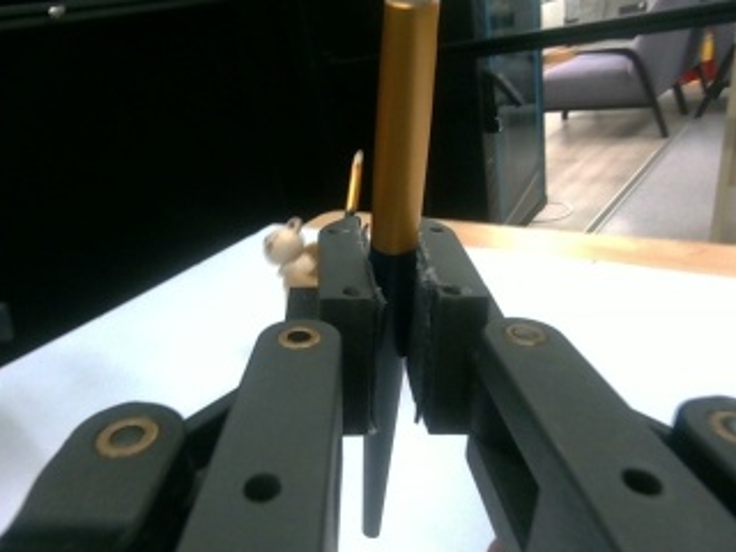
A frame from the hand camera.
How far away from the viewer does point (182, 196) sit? 119.1 centimetres
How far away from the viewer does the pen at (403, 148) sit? 8.9 centimetres
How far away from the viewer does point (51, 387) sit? 39.6 centimetres
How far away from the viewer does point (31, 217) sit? 94.3 centimetres
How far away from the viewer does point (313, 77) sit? 136.3 centimetres
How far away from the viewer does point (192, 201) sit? 121.2 centimetres
